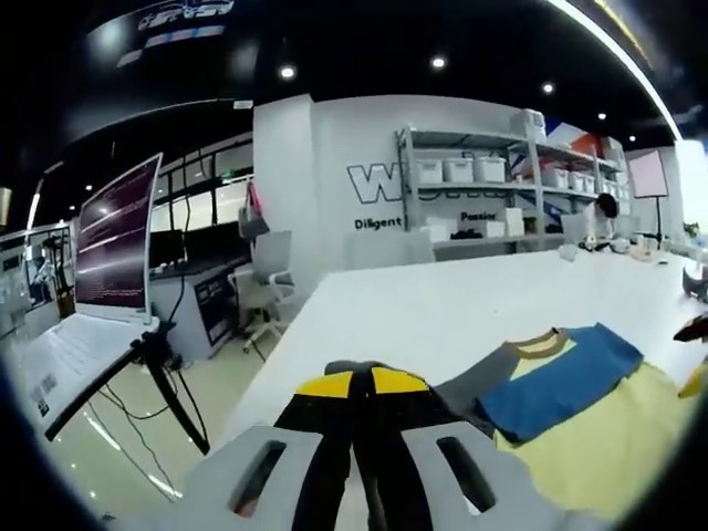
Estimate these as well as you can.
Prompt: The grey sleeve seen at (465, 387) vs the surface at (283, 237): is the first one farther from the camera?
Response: no

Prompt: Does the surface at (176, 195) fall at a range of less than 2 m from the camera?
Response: no

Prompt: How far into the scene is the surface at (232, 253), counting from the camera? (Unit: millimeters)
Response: 2460

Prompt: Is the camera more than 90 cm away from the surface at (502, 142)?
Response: yes

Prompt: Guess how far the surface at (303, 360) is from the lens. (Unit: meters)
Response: 0.381

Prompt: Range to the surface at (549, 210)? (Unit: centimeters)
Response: 258.1

